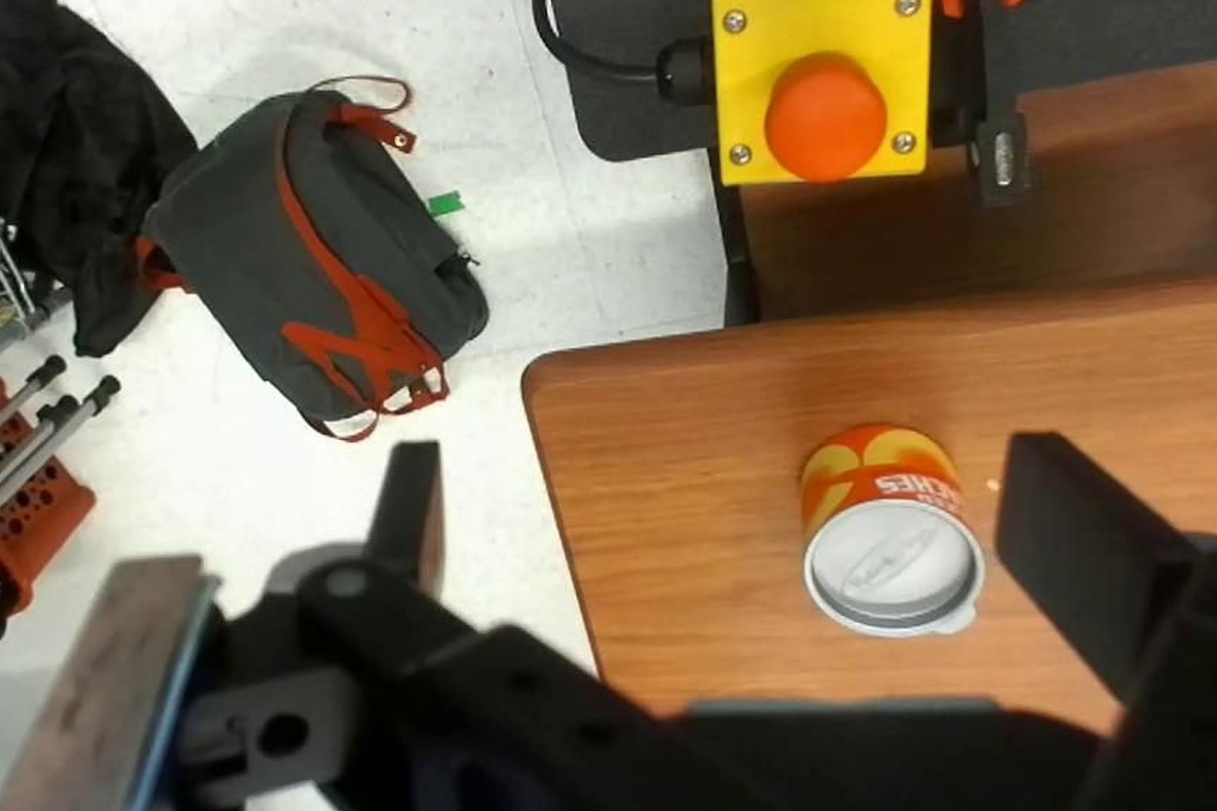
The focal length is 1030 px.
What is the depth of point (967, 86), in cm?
39.6
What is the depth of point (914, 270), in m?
0.690
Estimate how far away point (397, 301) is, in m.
1.246
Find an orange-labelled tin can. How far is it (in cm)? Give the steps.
Location: (894, 558)
Endpoints: (887, 425), (897, 636)
Size in the image = √((897 - 887)² + (636 - 425)²) = 211 px
True size ≈ 8.6 cm
Distance = focal length · true size / size in the image = 1030 · 8.6 / 211 = 42.0 cm
